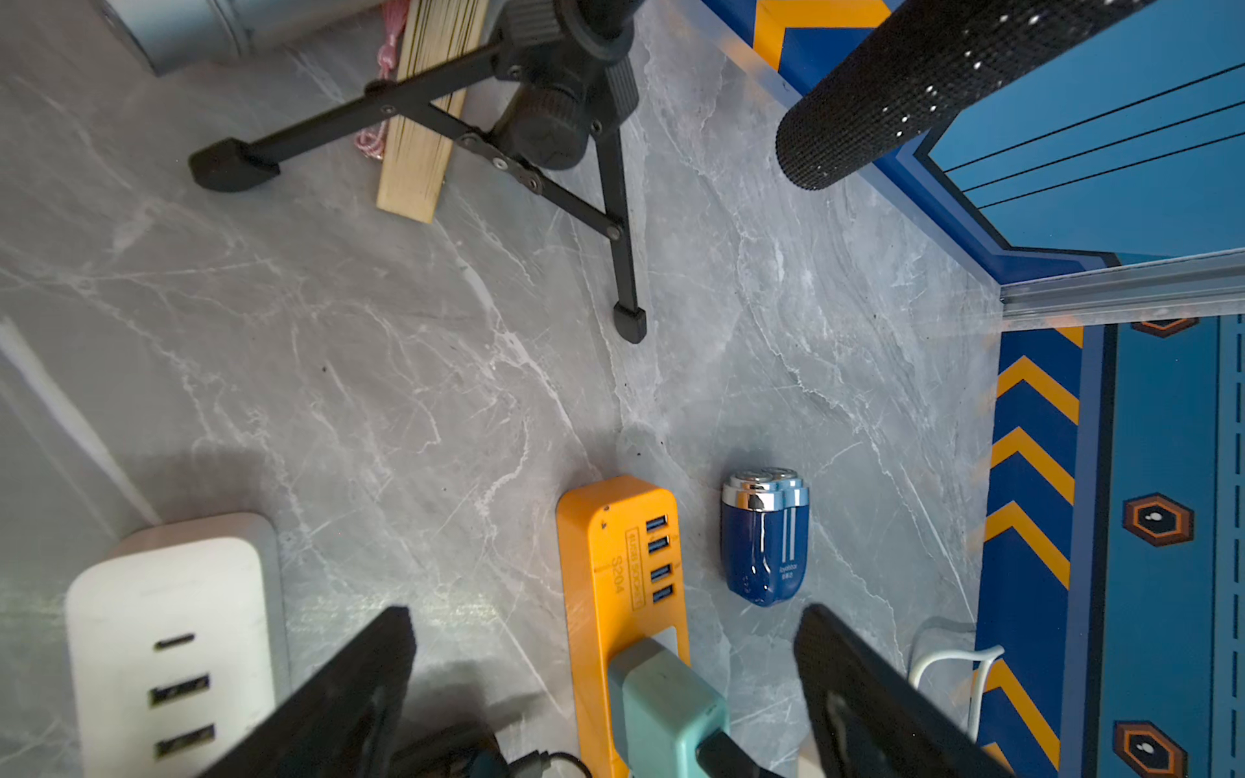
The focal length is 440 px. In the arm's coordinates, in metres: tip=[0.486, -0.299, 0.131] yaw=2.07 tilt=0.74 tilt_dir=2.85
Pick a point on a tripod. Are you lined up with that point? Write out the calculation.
Tripod: pixel (607, 201)
Spot straight below the gripper: (469, 514)
Offset right in the image ≈ 0.033 m
Offset up in the image ≈ 0.115 m
Image right, in the arm's axes = (cos(yaw), sin(yaw)) = (cos(2.07), sin(2.07)) = (-0.479, 0.878)
Image up, in the arm's axes = (-sin(yaw), cos(yaw)) = (-0.878, -0.479)
Move = offset right * image right + offset up * image up = 0.033 * (-0.479, 0.878) + 0.115 * (-0.878, -0.479) = (-0.117, -0.026) m
Goal = tip + move = (0.486, -0.299) + (-0.117, -0.026) = (0.369, -0.325) m
Length of the move = sqrt((-0.117)^2 + (-0.026)^2) = 0.120 m
Lined up (within 0.02 m)? 0.120 >= 0.02, so no
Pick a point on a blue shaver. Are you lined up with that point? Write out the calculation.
Blue shaver: pixel (765, 539)
Spot straight below the gripper: (469, 514)
Offset right in the image ≈ 0.152 m
Offset up in the image ≈ -0.026 m
Image right, in the arm's axes = (cos(yaw), sin(yaw)) = (cos(2.07), sin(2.07)) = (-0.479, 0.878)
Image up, in the arm's axes = (-sin(yaw), cos(yaw)) = (-0.878, -0.479)
Move = offset right * image right + offset up * image up = 0.152 * (-0.479, 0.878) + (-0.026) * (-0.878, -0.479) = (-0.050, 0.146) m
Goal = tip + move = (0.486, -0.299) + (-0.050, 0.146) = (0.436, -0.153) m
Length of the move = sqrt((-0.050)^2 + 0.146^2) = 0.154 m
Lined up (within 0.02 m)? 0.154 >= 0.02, so no
